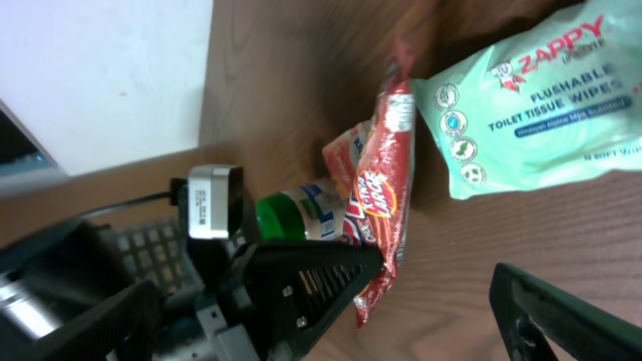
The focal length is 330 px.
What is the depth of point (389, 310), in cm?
32.9
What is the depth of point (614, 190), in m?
0.15
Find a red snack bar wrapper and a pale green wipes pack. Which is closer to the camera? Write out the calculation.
Red snack bar wrapper: pixel (375, 224), depth ≈ 19.0 cm
Pale green wipes pack: pixel (532, 109), depth ≈ 14.3 cm
Depths: 14.3 < 19.0
Answer: pale green wipes pack
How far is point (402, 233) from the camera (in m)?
0.19
